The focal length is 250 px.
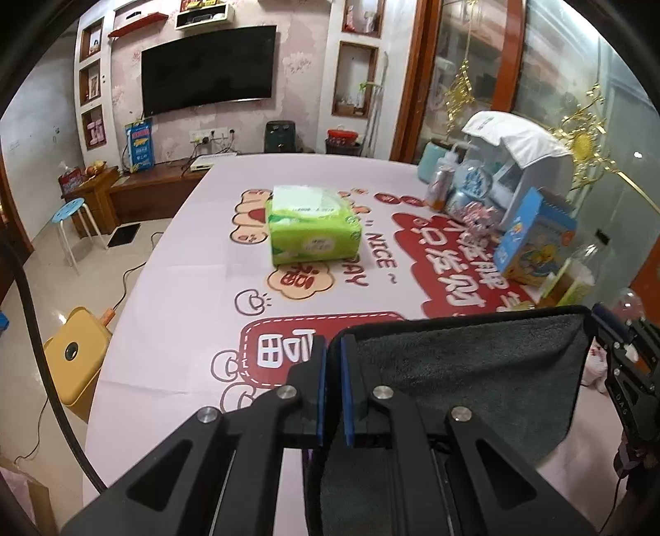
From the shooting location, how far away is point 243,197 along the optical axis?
1.704 feet

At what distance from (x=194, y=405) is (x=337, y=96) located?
6.747 feet

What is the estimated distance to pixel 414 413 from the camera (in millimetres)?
64

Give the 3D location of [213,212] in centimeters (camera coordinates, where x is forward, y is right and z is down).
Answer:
(46.9, -23.7, -13.8)

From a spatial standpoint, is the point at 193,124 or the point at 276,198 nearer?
the point at 276,198

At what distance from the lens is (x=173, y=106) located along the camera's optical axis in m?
1.369

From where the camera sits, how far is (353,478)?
0.503 feet

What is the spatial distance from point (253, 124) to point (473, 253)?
6.259 ft

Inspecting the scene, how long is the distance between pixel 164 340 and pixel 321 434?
0.921 feet

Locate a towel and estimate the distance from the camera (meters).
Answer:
(466,371), 0.172 meters

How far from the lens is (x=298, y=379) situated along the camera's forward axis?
0.086 metres

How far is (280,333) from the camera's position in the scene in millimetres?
292

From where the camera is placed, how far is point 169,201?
161.1cm

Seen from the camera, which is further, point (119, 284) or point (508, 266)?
point (119, 284)

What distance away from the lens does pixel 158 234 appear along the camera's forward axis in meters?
1.583

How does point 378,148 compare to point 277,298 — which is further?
point 378,148

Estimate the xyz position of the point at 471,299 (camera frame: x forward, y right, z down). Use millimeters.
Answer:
(363, 230, 33)

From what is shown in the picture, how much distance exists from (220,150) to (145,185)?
68.2 centimetres
